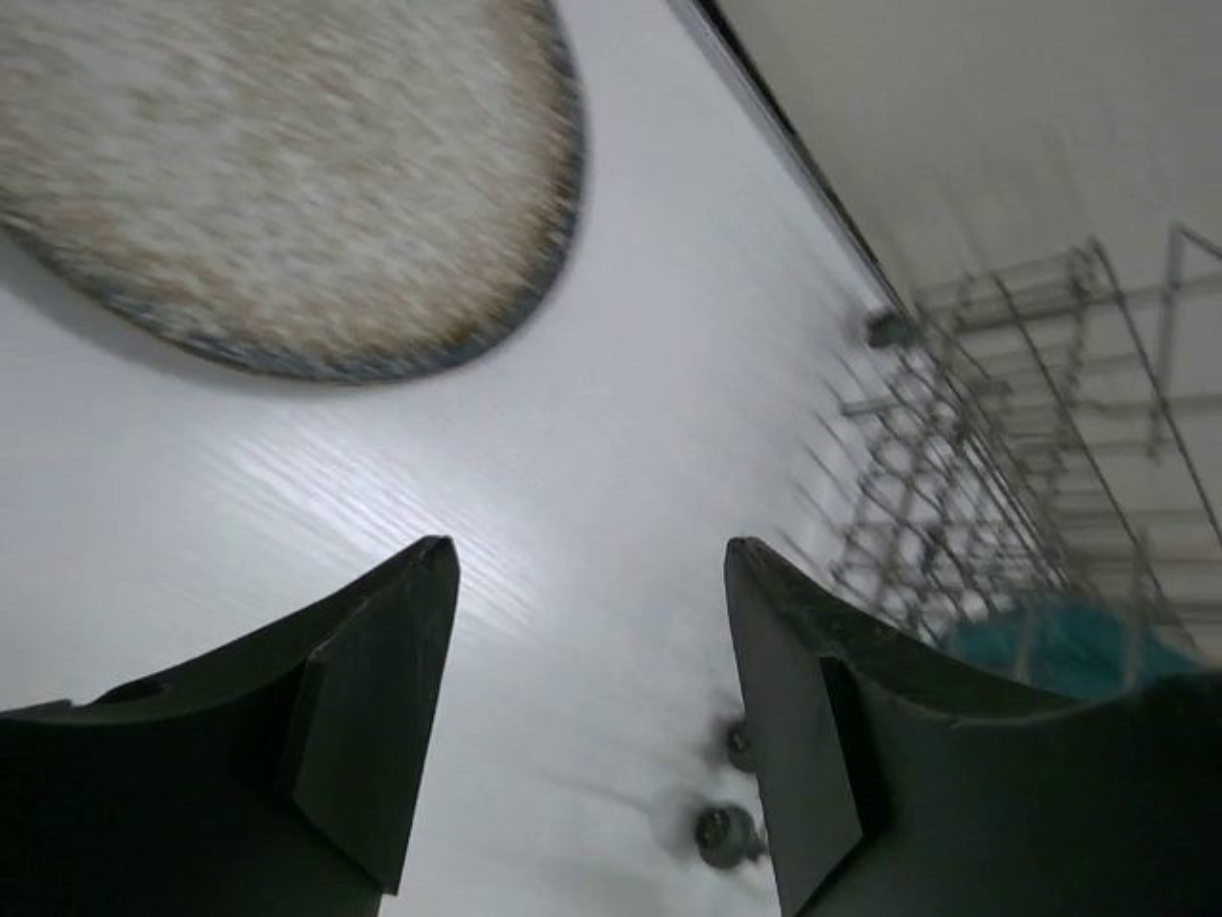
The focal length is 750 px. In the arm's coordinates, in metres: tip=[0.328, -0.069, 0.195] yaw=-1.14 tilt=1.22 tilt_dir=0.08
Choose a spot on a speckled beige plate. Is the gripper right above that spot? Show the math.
Speckled beige plate: pixel (287, 172)
Where the gripper would land: (277, 581)
Offset right in the picture ~ -0.014 m
Offset up in the picture ~ 0.156 m
Picture right, in the arm's axes = (cos(yaw), sin(yaw)) = (cos(-1.14), sin(-1.14)) = (0.418, -0.909)
Picture up, in the arm's axes = (-sin(yaw), cos(yaw)) = (0.909, 0.418)
Move = offset right * picture right + offset up * picture up = -0.014 * (0.418, -0.909) + 0.156 * (0.909, 0.418) = (0.136, 0.078) m
Target = tip + move = (0.328, -0.069) + (0.136, 0.078) = (0.464, 0.009) m
Length of the move = sqrt(0.136**2 + 0.078**2) = 0.157 m
Lined up (within 0.02 m)? 0.157 >= 0.02, so no
